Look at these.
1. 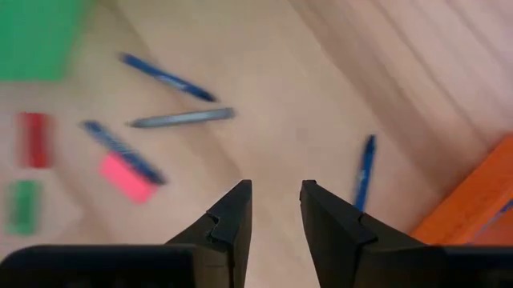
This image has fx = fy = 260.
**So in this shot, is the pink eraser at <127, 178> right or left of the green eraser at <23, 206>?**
right

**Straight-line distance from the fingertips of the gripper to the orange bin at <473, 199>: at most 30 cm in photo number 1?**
yep

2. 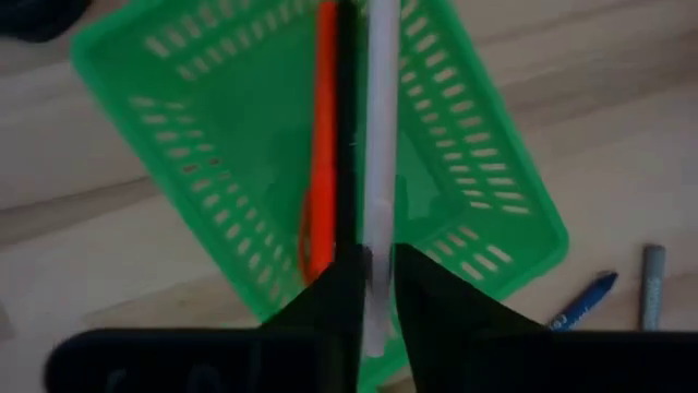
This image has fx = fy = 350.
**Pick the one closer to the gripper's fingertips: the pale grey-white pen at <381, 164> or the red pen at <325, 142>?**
pale grey-white pen

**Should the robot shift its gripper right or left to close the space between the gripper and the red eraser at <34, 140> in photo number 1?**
left

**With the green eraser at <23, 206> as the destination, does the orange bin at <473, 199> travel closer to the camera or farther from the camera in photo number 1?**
farther

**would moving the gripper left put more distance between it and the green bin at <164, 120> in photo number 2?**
nope

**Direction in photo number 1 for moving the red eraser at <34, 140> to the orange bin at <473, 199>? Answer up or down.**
down

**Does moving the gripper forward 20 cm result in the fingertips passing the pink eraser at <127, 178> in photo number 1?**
yep

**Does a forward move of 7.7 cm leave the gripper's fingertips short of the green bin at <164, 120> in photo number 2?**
nope

